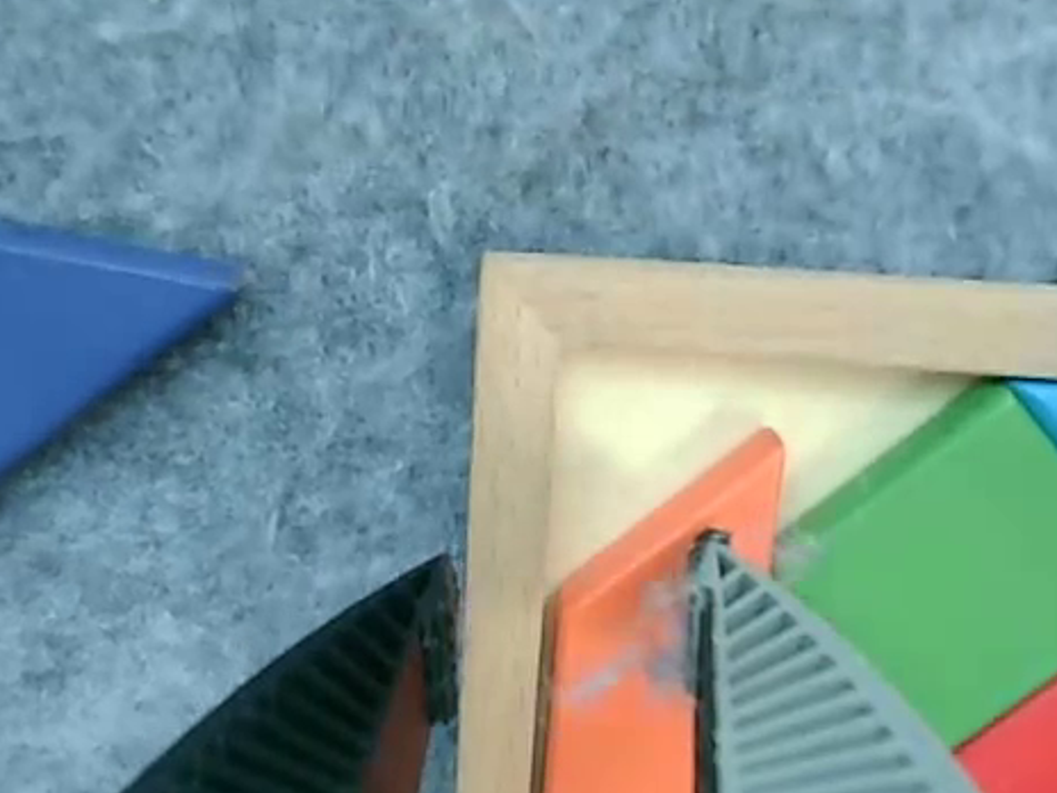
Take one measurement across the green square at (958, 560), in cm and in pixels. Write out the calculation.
Actual size ≈ 3.5 cm
Endpoints: (881, 459), (1049, 678)
Size in pixels = sqrt((1049 - 881)^2 + (678 - 459)^2) = 276 px
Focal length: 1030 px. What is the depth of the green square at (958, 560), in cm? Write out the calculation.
Distance = focal length * actual size / size in pixels = 1030 * 3.5 / 276 = 13.1 cm
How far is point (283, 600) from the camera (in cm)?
13.6
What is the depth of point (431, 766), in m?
0.144
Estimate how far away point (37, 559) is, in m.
0.134
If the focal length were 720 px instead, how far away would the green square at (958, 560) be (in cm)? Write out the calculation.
Distance = focal length * actual size / size in pixels = 720 * 3.5 / 276 = 9.1 cm
